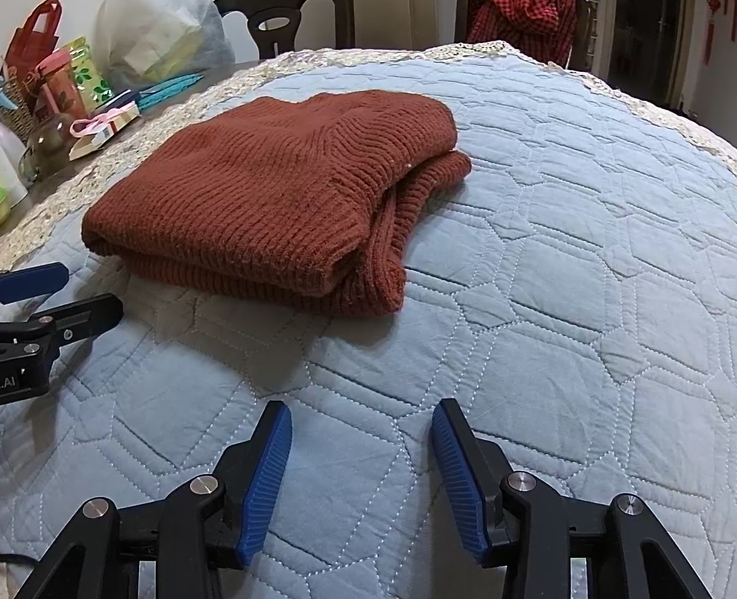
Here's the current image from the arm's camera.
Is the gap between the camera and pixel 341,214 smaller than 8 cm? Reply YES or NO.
NO
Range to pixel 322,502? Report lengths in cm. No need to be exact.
about 10 cm
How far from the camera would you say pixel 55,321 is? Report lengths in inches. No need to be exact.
about 5 in
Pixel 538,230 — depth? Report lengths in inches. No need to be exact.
about 7 in
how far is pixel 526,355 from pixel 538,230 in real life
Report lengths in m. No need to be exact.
about 0.08 m
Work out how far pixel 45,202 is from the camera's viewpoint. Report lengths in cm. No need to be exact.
about 31 cm
